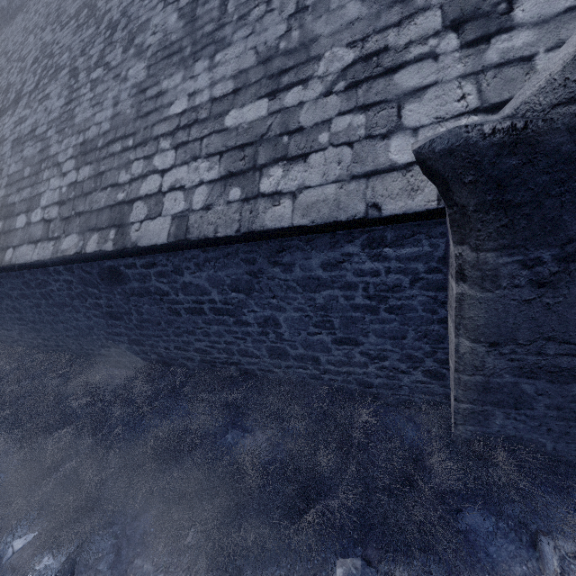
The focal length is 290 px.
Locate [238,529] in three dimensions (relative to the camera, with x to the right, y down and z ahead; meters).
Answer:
(-0.52, 2.49, 2.97)

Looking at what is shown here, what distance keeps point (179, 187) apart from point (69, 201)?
2357 mm

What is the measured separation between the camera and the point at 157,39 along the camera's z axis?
4.09 m

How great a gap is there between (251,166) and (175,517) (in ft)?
13.5

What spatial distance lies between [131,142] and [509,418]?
539 cm

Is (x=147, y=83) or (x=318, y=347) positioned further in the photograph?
(x=147, y=83)

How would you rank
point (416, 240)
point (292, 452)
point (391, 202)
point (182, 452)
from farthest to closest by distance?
1. point (182, 452)
2. point (292, 452)
3. point (416, 240)
4. point (391, 202)

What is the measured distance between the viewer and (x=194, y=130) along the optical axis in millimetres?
3354

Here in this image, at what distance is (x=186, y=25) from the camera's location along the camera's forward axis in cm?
382

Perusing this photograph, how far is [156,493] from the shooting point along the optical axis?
3480 mm

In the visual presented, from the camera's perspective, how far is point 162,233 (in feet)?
10.6

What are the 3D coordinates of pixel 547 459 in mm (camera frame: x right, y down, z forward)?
(2333, 1541, 2588)

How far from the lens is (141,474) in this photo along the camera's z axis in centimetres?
400

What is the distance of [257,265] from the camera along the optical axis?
3.19m

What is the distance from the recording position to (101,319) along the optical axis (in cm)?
532

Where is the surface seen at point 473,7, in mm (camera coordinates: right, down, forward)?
(1388, -2093, 2150)

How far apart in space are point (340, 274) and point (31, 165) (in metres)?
6.10

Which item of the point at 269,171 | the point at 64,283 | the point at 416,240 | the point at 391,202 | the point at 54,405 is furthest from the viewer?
the point at 54,405

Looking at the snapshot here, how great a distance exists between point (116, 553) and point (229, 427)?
5.85 ft

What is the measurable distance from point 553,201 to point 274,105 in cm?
245

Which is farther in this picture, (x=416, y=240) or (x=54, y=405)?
(x=54, y=405)

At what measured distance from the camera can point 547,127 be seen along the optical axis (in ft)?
4.55
